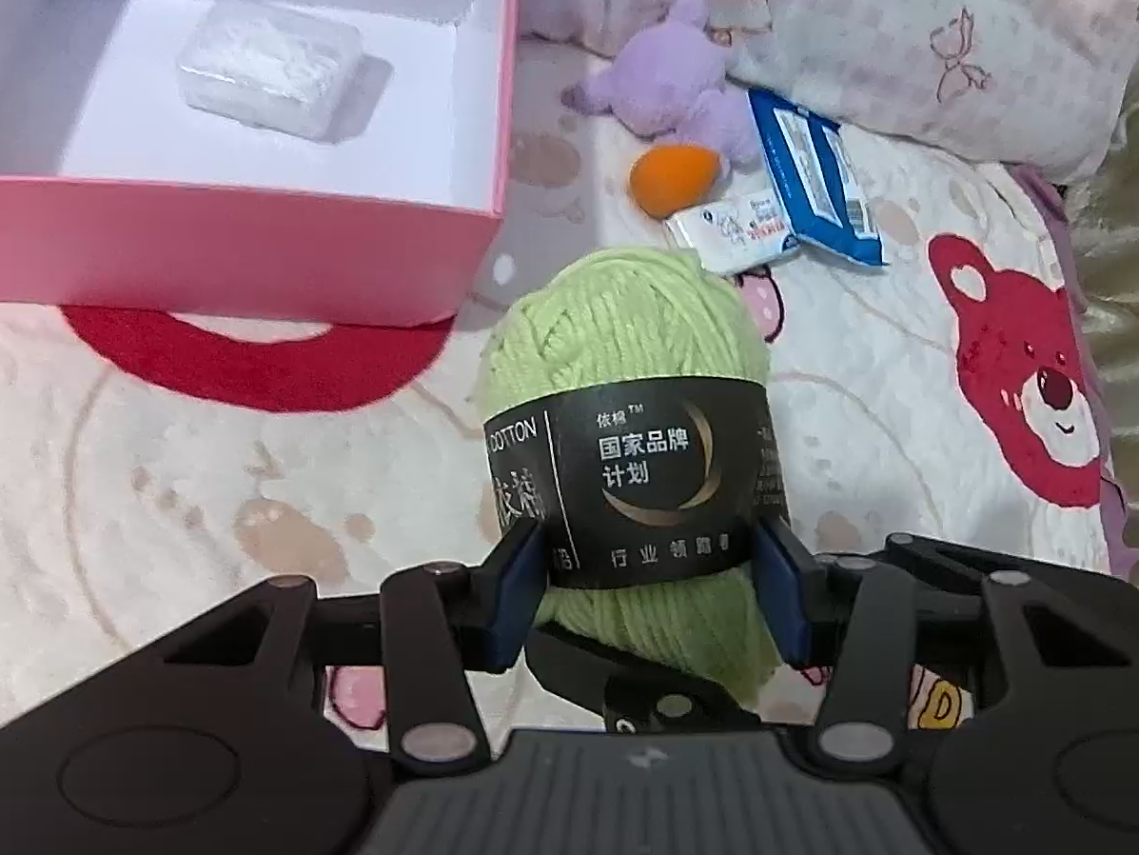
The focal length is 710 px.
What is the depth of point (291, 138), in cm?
32.6
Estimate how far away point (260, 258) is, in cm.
24.3
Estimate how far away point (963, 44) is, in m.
0.461
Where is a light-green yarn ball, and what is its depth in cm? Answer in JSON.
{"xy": [626, 355], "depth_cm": 15.1}
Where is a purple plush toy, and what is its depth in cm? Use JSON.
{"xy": [683, 89], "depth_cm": 39.6}
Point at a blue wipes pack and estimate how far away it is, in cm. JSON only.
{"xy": [821, 179], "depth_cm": 44.3}
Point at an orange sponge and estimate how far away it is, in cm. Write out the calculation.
Location: (671, 176)
Endpoints: (661, 144), (689, 208)
Size in pixels = √((689 - 661)² + (208 - 144)²) = 70 px
True size ≈ 4.0 cm
Depth = focal length · true size / size in pixels = 710 · 4.0 / 70 = 40.6 cm
